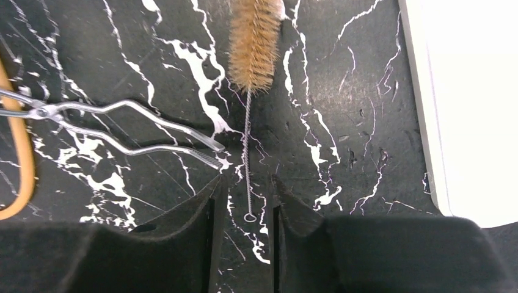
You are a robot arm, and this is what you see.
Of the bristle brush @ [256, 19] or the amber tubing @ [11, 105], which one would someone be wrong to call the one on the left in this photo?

the bristle brush

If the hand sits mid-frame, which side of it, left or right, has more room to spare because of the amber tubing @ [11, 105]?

right

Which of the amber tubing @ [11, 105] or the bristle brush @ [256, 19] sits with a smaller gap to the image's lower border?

the amber tubing

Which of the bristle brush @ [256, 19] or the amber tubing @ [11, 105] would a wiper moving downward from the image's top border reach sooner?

the bristle brush

